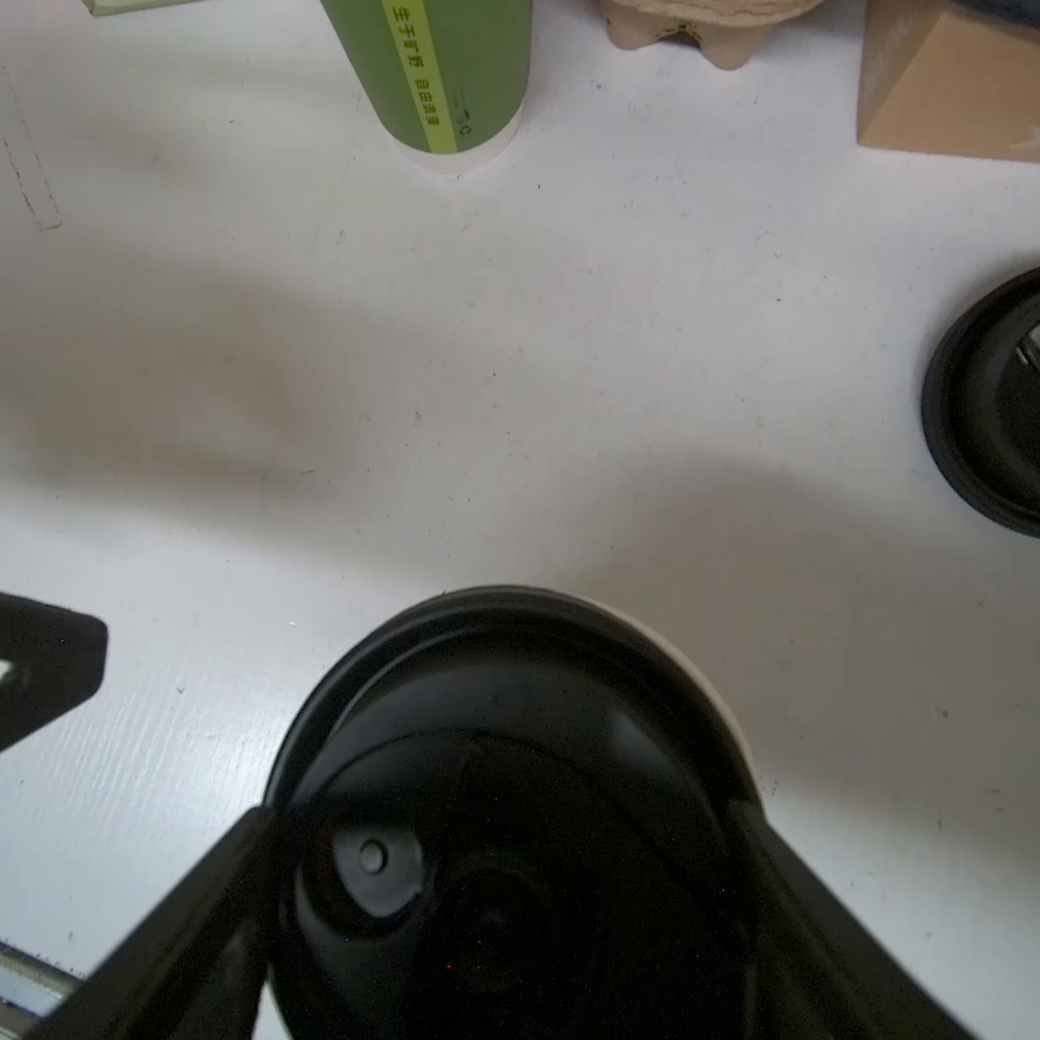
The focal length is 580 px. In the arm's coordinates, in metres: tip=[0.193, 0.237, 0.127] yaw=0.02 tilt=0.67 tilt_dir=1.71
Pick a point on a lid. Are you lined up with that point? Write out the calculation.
Lid: at (513, 685)
Going straight down, the gripper lands at: (494, 838)
Error right in the picture ≈ 0.004 m
Error up in the picture ≈ 0.024 m
Picture right, in the arm's axes = (cos(yaw), sin(yaw)) = (cos(0.02), sin(0.02)) = (1.000, 0.020)
Picture up, in the arm's axes = (-sin(yaw), cos(yaw)) = (-0.020, 1.000)
Move = error right × picture right + error up × picture up = 0.004 × (1.000, 0.020) + 0.024 × (-0.020, 1.000) = (0.004, 0.024) m
New position = tip + move = (0.193, 0.237) + (0.004, 0.024) = (0.197, 0.261) m
Length of the move = √(0.004² + 0.024²) = 0.024 m
Lined up (within 0.02 m)? 0.024 ≥ 0.02, so no
